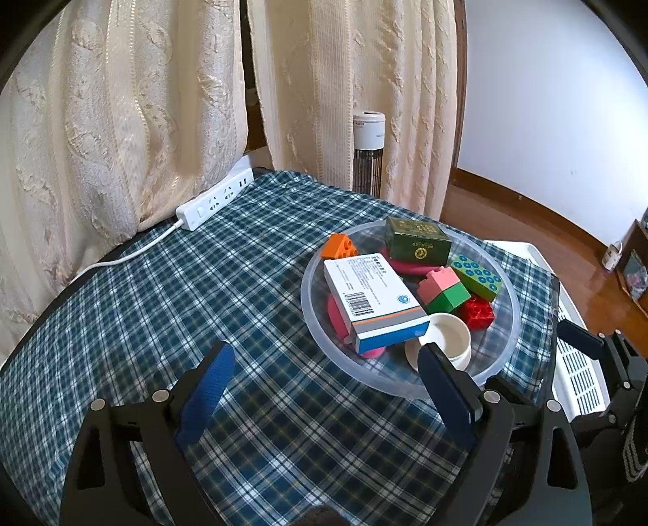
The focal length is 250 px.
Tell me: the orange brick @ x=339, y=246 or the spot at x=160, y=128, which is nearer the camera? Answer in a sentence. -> The nearer one is the orange brick @ x=339, y=246.
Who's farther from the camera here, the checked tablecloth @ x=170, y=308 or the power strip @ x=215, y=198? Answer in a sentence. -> The power strip is deeper.
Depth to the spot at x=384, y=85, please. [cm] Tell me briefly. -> About 65.1 cm.
